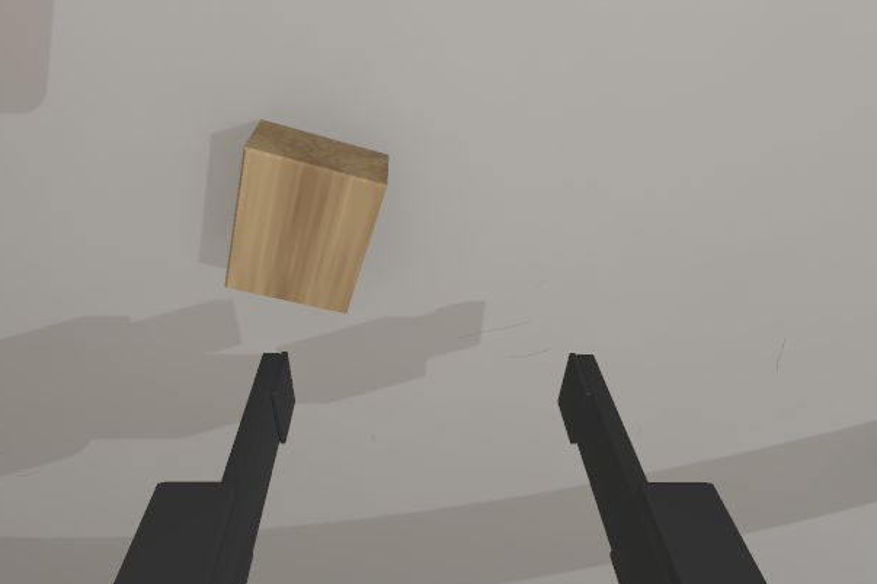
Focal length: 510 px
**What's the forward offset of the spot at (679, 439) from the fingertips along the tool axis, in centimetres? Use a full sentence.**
Looking down the gripper's axis, the fingertips are behind the spot at (679, 439) by 3.7 centimetres.

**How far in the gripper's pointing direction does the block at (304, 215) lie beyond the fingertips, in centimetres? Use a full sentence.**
Only counting the approach direction, the block at (304, 215) is forward of the fingertip plane by 1.3 centimetres.

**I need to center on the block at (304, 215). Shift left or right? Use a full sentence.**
To bring the tool in line with the block at (304, 215), nudge it left.

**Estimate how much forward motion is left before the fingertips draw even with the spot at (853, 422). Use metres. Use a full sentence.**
Measured along the approach axis, the fingertips are short of the spot at (853, 422) by 0.037 metres.

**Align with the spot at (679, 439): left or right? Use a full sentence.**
To line up with the spot at (679, 439), the gripper must shift right.

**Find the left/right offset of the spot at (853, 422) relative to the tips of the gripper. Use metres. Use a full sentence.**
The left/right gap between the gripper fingers and the spot at (853, 422) measures 0.184 metres right.

